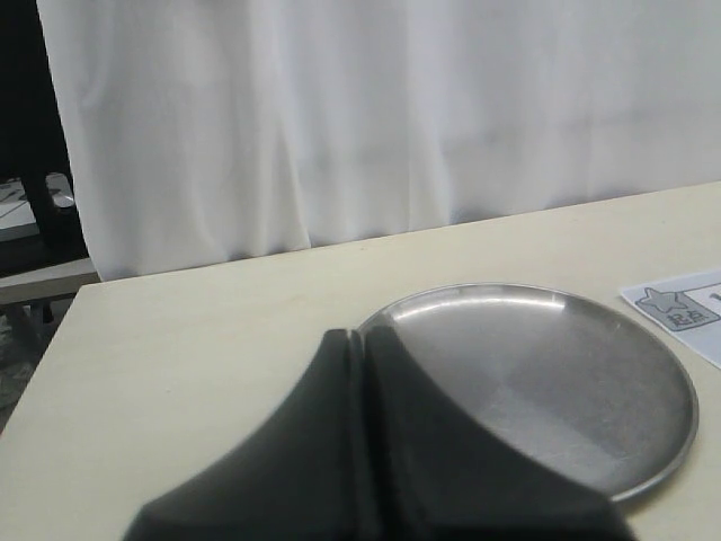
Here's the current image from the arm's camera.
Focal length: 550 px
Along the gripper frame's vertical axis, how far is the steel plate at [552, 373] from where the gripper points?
down 0.170 metres

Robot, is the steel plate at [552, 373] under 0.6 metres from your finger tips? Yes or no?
yes

